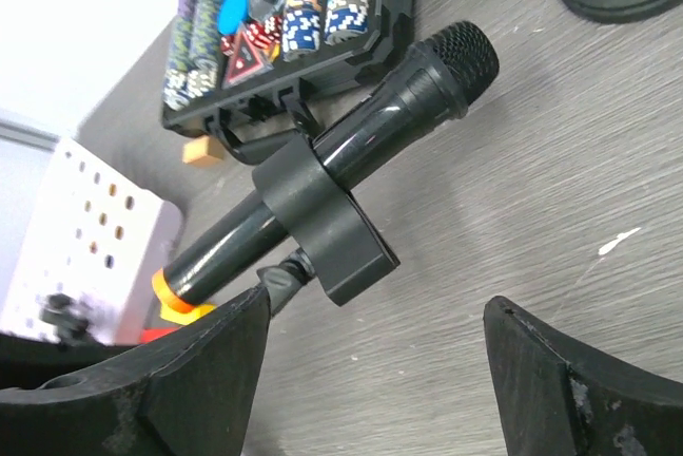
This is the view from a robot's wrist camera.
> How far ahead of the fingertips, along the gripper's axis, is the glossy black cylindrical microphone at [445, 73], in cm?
Around 13.8 cm
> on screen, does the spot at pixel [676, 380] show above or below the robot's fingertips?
Below
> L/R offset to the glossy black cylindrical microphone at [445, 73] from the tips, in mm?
34 mm right
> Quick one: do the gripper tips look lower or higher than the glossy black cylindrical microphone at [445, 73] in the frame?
Lower
